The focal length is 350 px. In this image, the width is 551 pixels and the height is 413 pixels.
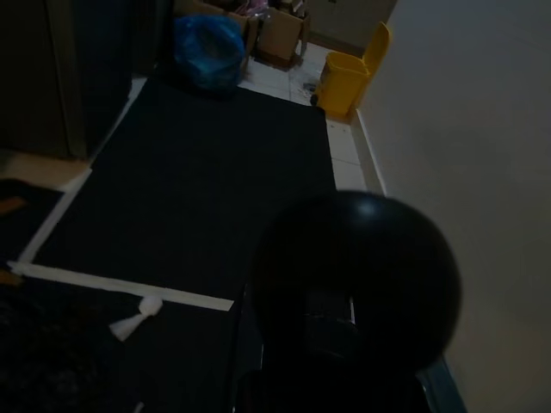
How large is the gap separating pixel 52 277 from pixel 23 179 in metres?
0.373

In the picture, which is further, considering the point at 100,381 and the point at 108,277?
the point at 108,277

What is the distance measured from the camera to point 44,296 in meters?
0.835

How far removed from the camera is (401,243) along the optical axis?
0.107m

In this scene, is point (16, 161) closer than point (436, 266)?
No

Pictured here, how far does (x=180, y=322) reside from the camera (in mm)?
889

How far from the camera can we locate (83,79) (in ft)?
3.325

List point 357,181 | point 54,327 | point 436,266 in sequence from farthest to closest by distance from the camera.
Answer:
point 357,181, point 54,327, point 436,266

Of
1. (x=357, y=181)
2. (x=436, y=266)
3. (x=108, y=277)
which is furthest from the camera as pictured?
(x=357, y=181)

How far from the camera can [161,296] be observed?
0.923 meters

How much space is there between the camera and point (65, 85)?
96.6cm

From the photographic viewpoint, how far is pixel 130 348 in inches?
32.14

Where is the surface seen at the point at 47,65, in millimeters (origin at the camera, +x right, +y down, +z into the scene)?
(-609, -377, 926)

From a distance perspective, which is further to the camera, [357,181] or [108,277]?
[357,181]

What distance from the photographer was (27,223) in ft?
3.152

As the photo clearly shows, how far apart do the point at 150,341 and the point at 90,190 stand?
0.530 meters

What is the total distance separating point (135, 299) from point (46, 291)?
0.690ft

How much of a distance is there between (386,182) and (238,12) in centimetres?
108.7

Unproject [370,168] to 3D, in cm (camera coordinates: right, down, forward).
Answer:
(40.8, -16.9, 152.1)

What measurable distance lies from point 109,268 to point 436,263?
3.210 ft

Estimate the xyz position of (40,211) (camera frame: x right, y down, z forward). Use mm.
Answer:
(-675, 12, 995)

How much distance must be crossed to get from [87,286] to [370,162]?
117.2cm

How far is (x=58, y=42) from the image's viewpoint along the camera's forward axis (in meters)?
0.894
